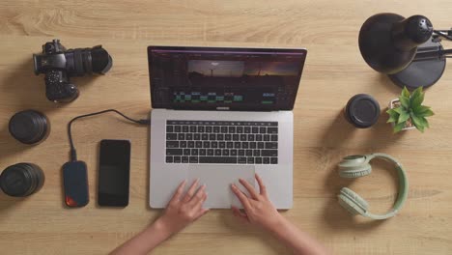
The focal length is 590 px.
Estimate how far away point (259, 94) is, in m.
1.41
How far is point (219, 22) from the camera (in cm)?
148.2
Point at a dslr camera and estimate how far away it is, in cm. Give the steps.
Pixel: (68, 68)
Edge pixels: (36, 74), (109, 55)
Size in the image = √((109 - 36)² + (74 - 55)²) = 75 px
Actual size ≈ 17.8 cm
Distance from the camera = focal length × actual size / size in the image = 590 × 17.8 / 75 = 140.0 cm
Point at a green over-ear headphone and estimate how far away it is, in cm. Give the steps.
Pixel: (363, 170)
Edge pixels: (339, 172), (405, 200)
Size in the image = √((405 - 339)² + (200 - 172)²) = 72 px
Actual size ≈ 17.0 cm
Distance from the camera = focal length × actual size / size in the image = 590 × 17.0 / 72 = 139.3 cm
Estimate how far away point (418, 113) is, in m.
1.39
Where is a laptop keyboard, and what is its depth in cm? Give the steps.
Pixel: (221, 142)
Edge pixels: (166, 141), (277, 143)
Size in the image = √((277 - 166)² + (143 - 141)²) = 111 px
Actual size ≈ 26.9 cm
Distance from the camera = focal length × actual size / size in the image = 590 × 26.9 / 111 = 143.0 cm
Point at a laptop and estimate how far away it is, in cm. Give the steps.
Pixel: (223, 120)
Edge pixels: (163, 207), (262, 48)
Size in the image = √((262 - 163)² + (207 - 48)²) = 187 px
Actual size ≈ 45.1 cm
Distance from the camera = focal length × actual size / size in the image = 590 × 45.1 / 187 = 142.3 cm
